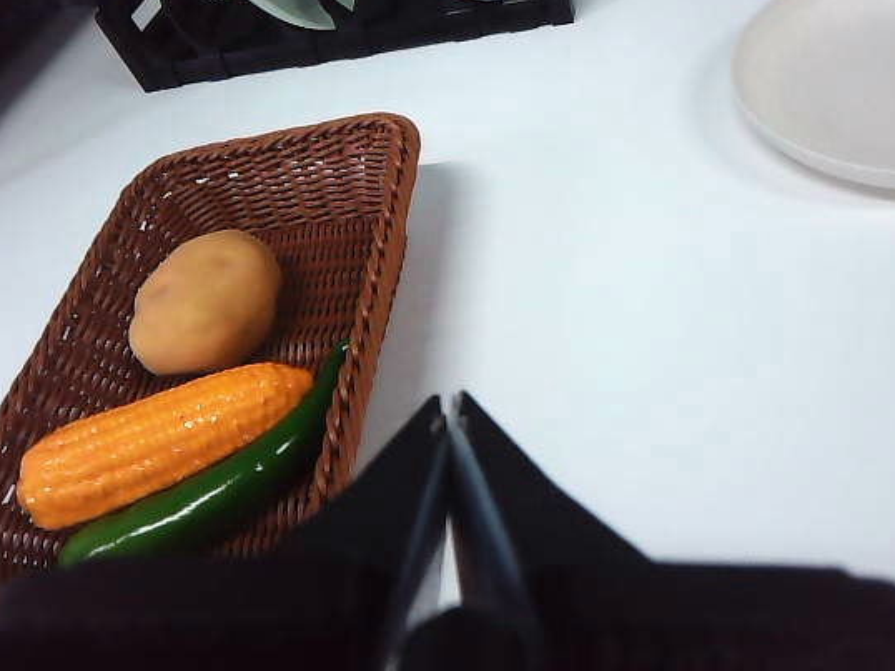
**Would the corn be in the half of this photo touching the neighbouring image if the neighbour went on the left?**
yes

**If you cut the picture in two and binned the half with the corn, which half, left or right, did you bin?**
left

